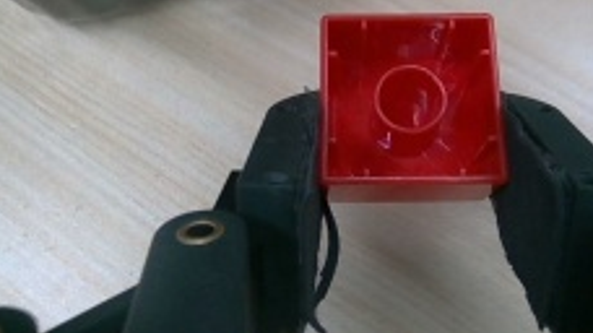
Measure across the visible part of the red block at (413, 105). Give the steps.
True size ≈ 3.3 cm
Edges: (413, 16), (413, 199)
Size in pixels = 199 - 16 = 183 px
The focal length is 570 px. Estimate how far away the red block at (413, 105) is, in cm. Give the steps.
Distance = focal length * true size / size in pixels = 570 * 3.3 / 183 = 10.3 cm
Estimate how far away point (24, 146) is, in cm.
15.2
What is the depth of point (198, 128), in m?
0.151
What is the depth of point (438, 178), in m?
0.090
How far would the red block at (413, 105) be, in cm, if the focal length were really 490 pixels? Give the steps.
Distance = focal length * true size / size in pixels = 490 * 3.3 / 183 = 8.8 cm
